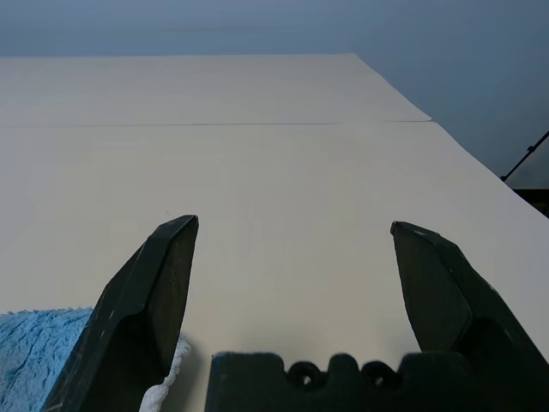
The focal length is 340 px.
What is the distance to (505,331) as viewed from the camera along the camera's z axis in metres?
0.071

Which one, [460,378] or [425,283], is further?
[425,283]

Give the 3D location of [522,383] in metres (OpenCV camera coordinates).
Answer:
(0.049, 0.034, 0.065)

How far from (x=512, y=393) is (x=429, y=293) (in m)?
0.031

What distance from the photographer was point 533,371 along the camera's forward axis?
0.063 m

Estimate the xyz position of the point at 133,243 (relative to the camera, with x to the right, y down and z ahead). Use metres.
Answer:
(-0.103, 0.028, 0.254)

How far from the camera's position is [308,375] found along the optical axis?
0.061 metres

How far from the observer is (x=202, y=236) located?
255mm

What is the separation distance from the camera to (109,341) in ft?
0.213

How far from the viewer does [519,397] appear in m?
0.065

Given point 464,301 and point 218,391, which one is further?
point 464,301

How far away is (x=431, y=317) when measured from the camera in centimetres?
9.2

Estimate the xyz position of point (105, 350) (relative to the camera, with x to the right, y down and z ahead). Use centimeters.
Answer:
(-3.1, 2.7, 6.3)

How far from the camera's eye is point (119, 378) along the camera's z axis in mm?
67

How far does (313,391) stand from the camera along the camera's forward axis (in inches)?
2.22

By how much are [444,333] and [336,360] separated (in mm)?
40

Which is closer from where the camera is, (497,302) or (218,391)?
(218,391)

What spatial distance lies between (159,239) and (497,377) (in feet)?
0.285

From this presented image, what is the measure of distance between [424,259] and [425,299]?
0.012 metres
